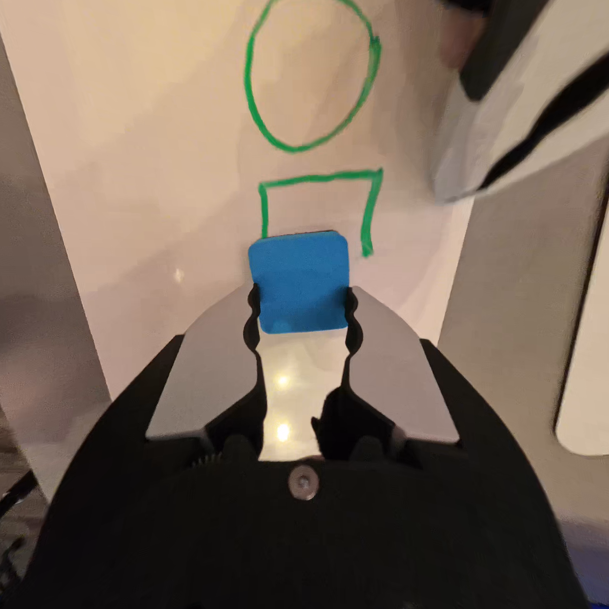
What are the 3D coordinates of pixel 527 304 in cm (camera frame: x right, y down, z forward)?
(13.3, 0.0, 15.3)

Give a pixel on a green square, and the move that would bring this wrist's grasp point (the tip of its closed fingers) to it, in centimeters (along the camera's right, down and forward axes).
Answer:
(321, 210), offset (1.0, -4.3, -0.6)

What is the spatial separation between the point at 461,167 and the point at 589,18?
0.141ft

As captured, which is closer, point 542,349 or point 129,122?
point 129,122

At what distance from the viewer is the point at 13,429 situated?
210 millimetres

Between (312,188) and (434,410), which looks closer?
(434,410)

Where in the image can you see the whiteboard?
(165,148)

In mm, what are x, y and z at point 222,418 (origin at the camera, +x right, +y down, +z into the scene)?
(-21, 29, 64)

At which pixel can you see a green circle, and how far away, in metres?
(313, 76), 0.118 metres

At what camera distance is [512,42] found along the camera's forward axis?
2.44 inches

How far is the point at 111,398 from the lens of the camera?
0.631 ft

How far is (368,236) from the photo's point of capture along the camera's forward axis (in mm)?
142

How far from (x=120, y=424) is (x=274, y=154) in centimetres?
12.9

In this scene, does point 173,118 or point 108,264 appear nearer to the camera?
point 173,118

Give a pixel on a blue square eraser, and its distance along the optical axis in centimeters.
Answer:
(298, 283), 13.3 centimeters

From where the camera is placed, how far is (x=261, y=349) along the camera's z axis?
0.562ft

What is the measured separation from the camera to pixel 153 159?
0.436ft

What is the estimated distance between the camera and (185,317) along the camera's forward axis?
165mm

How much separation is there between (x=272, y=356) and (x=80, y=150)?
15.5 centimetres

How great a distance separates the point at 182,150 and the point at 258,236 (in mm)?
56

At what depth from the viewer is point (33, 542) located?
64.70 inches
